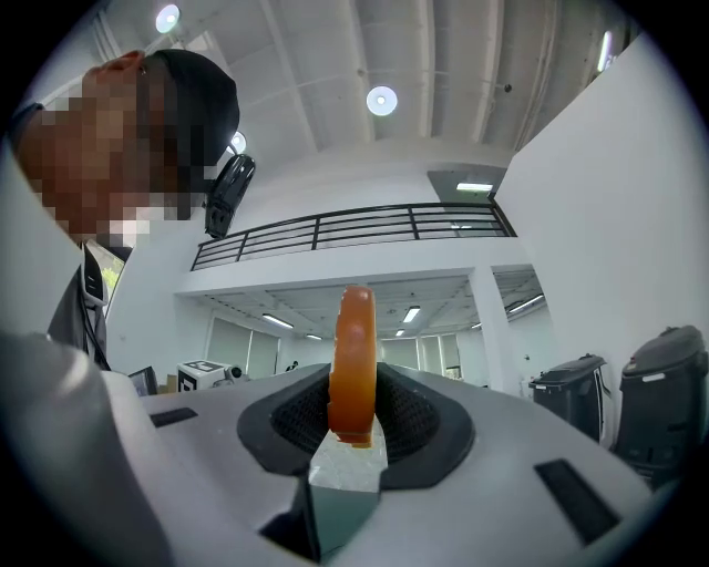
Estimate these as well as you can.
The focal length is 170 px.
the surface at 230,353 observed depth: 4.0 meters.
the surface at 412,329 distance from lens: 6.1 meters.
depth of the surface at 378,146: 3.5 meters.
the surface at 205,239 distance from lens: 3.3 meters.
